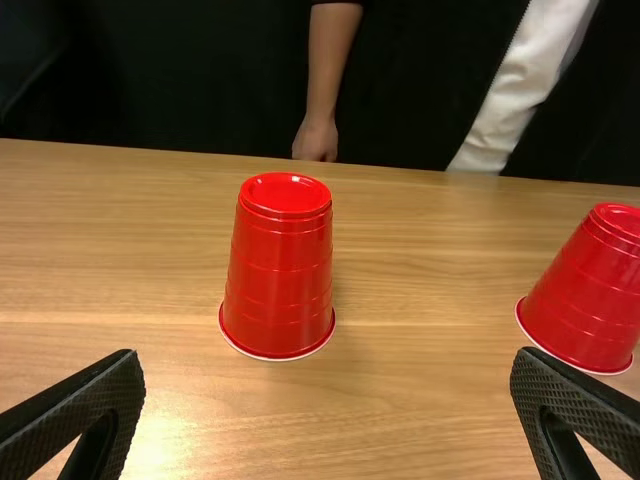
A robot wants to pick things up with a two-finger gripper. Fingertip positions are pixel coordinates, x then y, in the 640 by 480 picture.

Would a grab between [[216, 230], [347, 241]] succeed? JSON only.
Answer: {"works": true}

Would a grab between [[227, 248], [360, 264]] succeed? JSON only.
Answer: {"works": false, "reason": "slips"}

